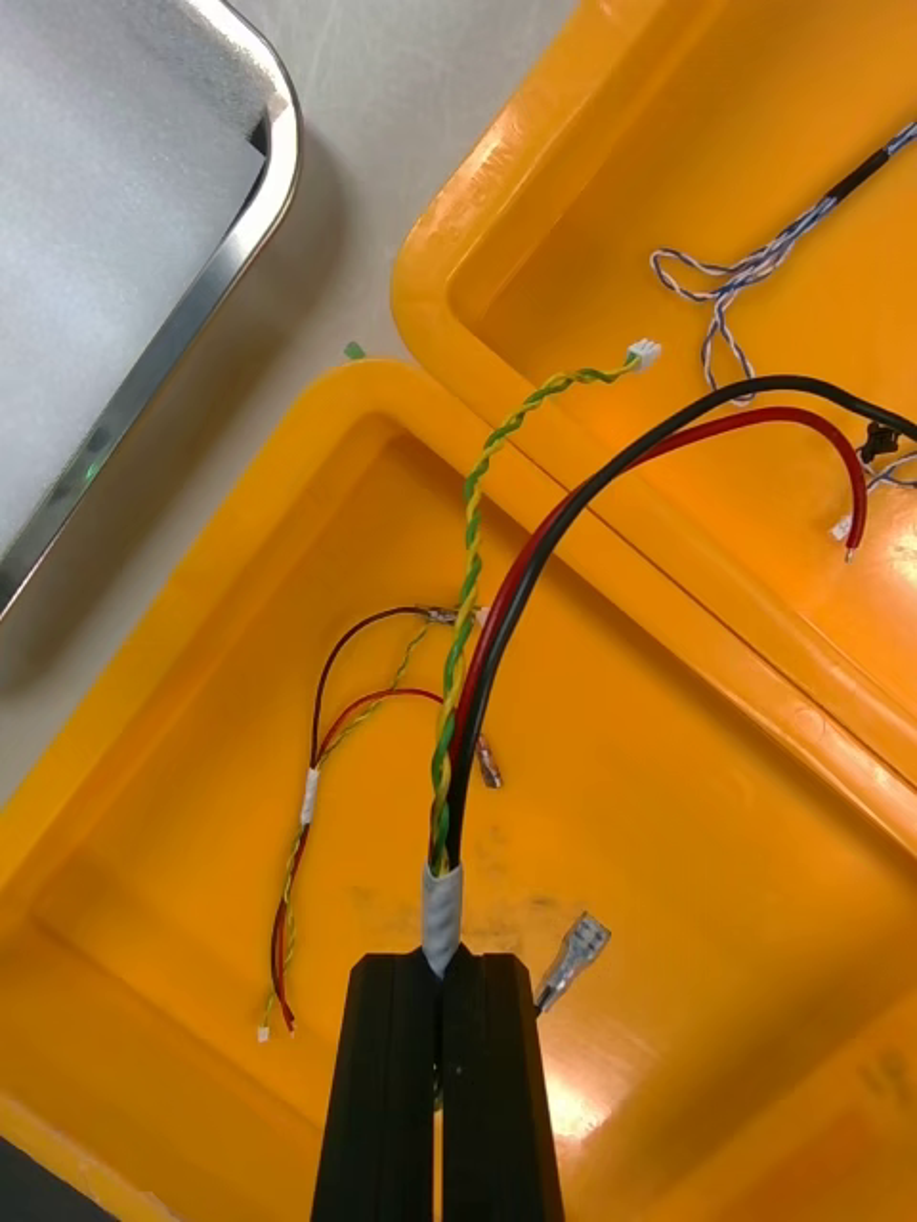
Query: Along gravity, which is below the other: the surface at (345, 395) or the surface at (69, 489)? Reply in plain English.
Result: The surface at (69, 489) is lower.
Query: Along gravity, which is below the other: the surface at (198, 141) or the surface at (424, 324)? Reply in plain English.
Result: The surface at (198, 141) is lower.
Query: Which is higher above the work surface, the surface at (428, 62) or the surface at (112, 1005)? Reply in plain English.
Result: The surface at (112, 1005) is higher.
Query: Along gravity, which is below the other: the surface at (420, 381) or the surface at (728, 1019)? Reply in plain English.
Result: The surface at (728, 1019) is lower.
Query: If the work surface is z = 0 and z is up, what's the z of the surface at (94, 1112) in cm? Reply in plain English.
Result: It's 6.4 centimeters up.
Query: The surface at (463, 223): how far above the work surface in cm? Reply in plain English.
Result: Its height is 7.2 centimeters.
